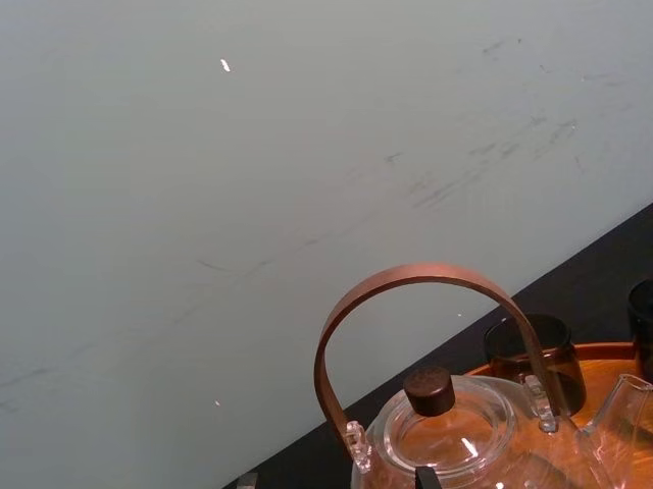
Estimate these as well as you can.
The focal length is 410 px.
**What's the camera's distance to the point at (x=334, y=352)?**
approx. 47.5 cm

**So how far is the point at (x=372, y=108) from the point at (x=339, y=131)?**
approx. 4.3 cm

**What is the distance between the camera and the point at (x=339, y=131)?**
approx. 41.5 cm

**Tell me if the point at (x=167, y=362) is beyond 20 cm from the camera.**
yes

